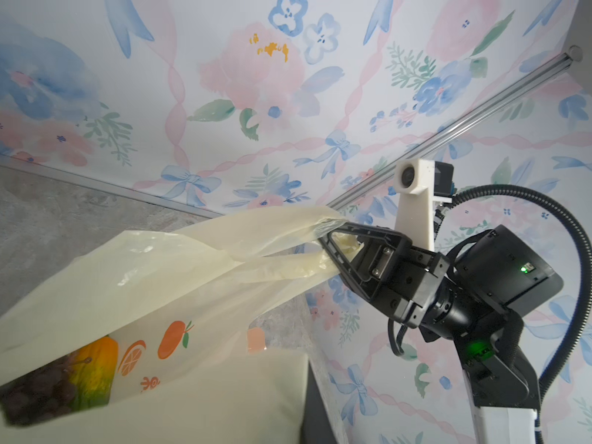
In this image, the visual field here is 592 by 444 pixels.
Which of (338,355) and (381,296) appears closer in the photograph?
(381,296)

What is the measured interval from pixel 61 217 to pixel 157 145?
20.0 cm

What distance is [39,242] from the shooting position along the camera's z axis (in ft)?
1.283

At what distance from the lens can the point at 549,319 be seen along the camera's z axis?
0.583 meters

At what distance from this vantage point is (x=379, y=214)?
2.883 feet

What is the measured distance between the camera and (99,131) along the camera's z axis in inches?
17.53

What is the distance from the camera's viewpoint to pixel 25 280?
14.14 inches

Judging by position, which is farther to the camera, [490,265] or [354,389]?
[354,389]

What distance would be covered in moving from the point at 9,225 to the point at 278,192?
56.7 centimetres

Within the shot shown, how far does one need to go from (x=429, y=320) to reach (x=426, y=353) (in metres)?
0.592

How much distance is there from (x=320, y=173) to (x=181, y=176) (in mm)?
396

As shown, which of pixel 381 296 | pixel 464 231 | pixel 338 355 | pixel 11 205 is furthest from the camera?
pixel 338 355

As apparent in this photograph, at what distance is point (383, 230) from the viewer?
22.4 cm

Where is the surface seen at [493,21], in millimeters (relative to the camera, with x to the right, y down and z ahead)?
(407, -387, 517)

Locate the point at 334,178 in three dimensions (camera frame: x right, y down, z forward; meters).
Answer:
(0.128, -0.134, 0.826)

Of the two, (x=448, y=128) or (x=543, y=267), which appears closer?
(x=543, y=267)

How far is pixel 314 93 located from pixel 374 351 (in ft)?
2.426

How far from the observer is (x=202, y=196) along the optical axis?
2.240 feet

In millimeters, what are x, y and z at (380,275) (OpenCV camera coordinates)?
(76, 45, 221)

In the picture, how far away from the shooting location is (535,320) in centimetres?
59.6

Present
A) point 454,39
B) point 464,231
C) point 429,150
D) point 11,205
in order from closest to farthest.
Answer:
point 11,205 → point 454,39 → point 464,231 → point 429,150

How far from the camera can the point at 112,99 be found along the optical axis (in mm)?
409

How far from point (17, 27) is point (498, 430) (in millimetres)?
681
